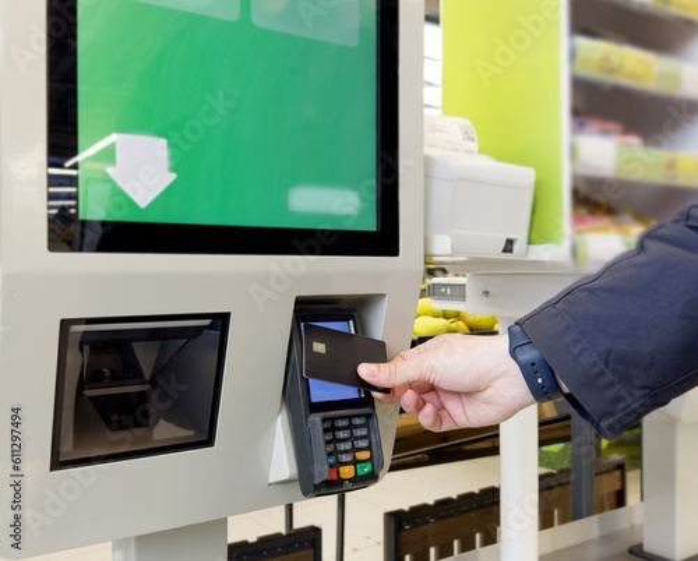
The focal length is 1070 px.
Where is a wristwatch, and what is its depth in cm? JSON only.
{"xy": [533, 366], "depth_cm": 99.7}
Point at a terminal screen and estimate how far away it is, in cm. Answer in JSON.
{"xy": [330, 388], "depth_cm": 103.9}
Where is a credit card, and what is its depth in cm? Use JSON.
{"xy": [339, 356], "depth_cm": 102.5}
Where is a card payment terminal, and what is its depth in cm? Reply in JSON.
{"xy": [330, 417], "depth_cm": 102.0}
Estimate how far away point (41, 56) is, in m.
0.883
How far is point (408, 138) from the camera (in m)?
1.080
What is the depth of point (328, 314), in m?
1.059
